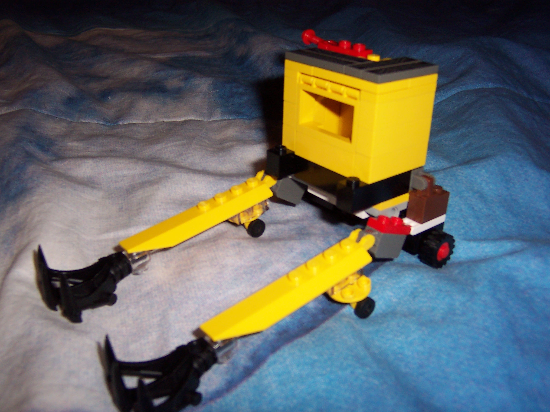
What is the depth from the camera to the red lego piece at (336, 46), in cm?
22.6
